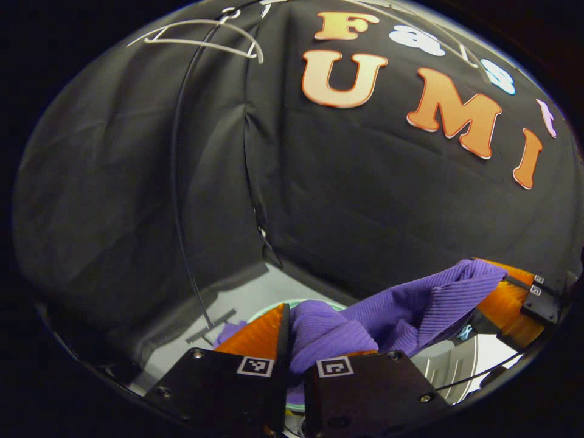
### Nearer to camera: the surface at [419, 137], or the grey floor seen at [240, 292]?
The surface at [419, 137].

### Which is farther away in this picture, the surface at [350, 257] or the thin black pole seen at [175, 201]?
The surface at [350, 257].

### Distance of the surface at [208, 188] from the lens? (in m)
About 0.749 m.

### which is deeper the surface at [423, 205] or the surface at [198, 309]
The surface at [198, 309].

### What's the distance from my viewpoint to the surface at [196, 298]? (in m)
About 0.798 m.

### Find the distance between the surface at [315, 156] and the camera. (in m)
About 0.723 m.

